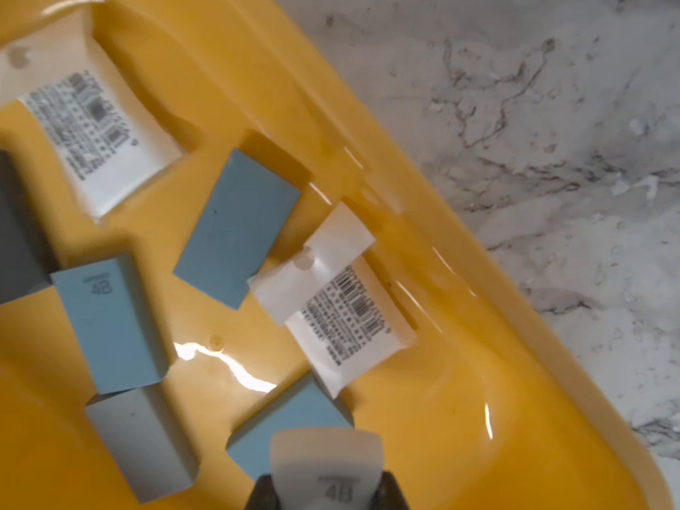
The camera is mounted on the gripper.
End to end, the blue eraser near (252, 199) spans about 4.4 centimetres.
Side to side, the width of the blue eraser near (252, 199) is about 2.4 centimetres.
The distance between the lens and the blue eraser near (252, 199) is 12.6 centimetres.
